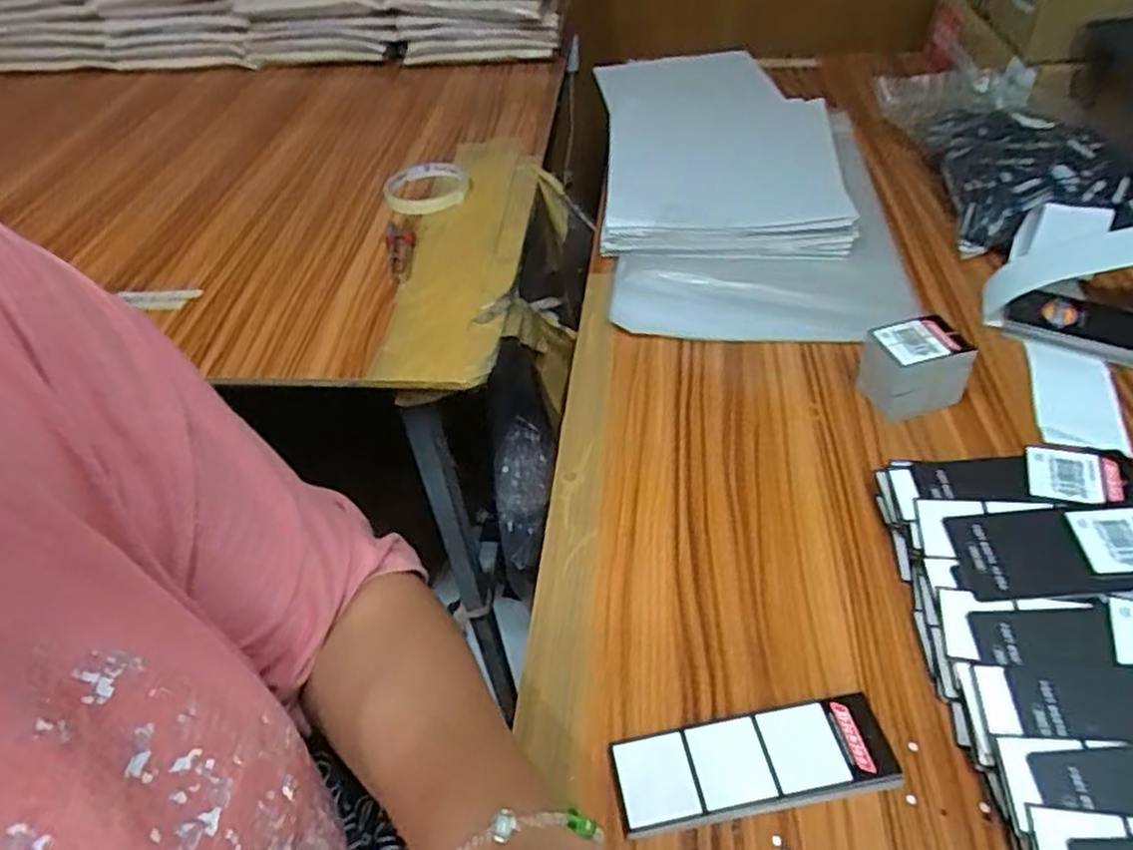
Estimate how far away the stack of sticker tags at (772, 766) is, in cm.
31.4
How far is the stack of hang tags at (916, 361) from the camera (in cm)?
45.8
